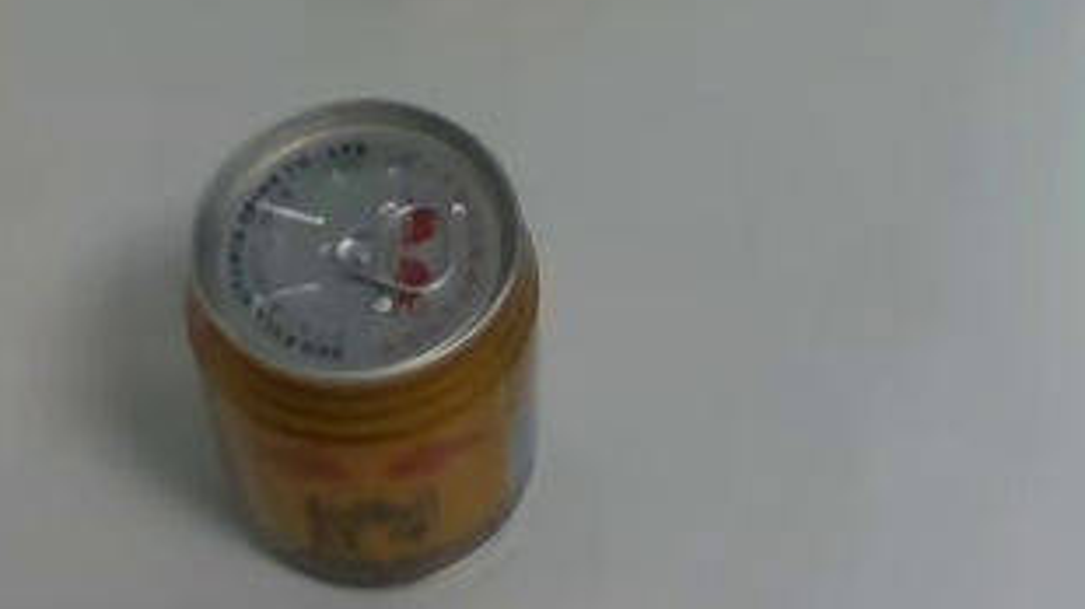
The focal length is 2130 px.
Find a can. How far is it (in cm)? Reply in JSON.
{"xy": [365, 341], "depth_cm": 37.3}
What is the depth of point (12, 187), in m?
0.486
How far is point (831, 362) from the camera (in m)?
0.474
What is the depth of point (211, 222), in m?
0.384
